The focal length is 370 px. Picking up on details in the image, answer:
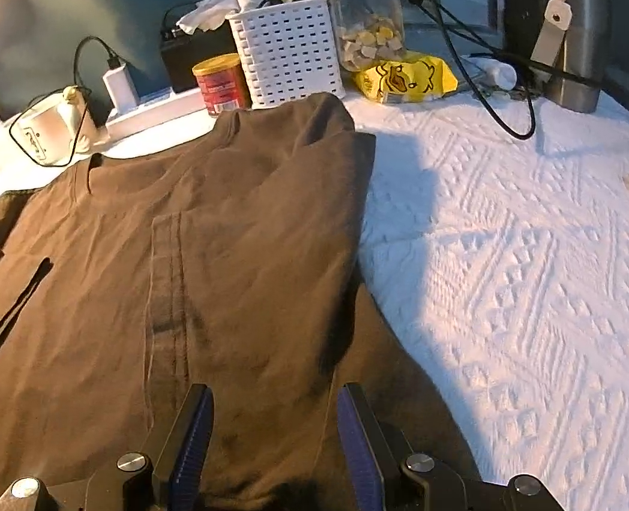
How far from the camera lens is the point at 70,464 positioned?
5.03 inches

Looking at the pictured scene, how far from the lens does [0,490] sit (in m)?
0.11

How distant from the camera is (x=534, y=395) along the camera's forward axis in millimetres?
135

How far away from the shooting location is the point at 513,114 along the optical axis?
308 millimetres

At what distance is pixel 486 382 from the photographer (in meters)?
0.14

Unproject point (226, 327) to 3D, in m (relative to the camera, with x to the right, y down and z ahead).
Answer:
(-0.043, 0.035, 0.174)

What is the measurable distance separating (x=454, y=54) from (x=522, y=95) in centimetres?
15.8

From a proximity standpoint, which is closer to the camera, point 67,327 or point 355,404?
point 355,404

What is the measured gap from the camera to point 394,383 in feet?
0.46

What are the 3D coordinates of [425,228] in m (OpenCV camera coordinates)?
(0.066, -0.017, 0.213)

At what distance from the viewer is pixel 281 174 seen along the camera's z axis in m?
0.24

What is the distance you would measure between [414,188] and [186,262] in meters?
0.15

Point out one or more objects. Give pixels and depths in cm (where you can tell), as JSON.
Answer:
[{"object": "steel tumbler", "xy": [574, 35]}, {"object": "white textured cloth", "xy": [550, 292], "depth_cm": 16.9}, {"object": "white basket", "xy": [288, 50], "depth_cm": 31.9}, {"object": "yellow packet", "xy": [406, 77], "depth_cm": 31.7}, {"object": "red can", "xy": [221, 83], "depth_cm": 35.4}, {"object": "dark brown shirt", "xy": [183, 274], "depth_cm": 20.5}]

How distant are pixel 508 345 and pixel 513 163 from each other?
16.2 cm

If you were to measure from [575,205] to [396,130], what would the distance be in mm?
160

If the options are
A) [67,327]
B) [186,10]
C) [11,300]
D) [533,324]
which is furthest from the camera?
[186,10]

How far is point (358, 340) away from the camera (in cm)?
15.3

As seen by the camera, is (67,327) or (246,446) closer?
(246,446)
